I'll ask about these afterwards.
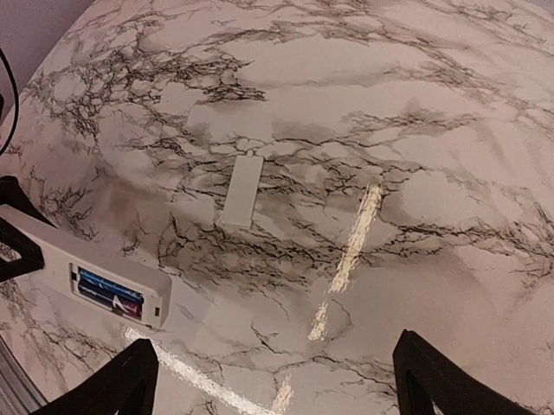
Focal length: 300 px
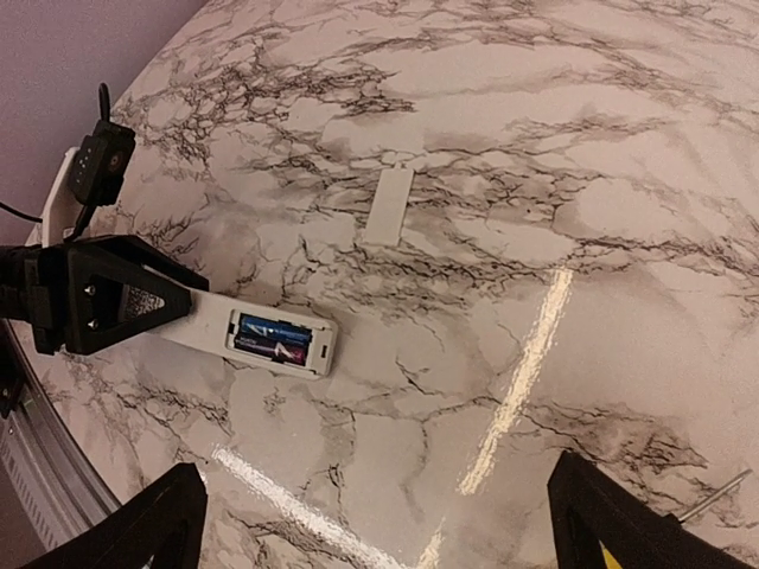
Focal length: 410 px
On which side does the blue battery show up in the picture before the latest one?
left
